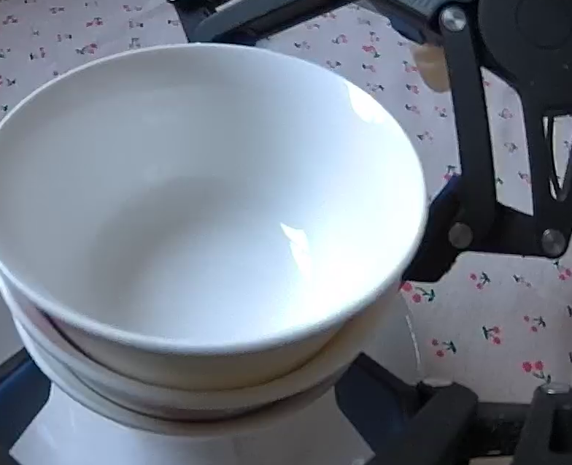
[request] Point to the stacked white ceramic bowls, then give the depth in cm.
[reply] [201, 207], 16 centimeters
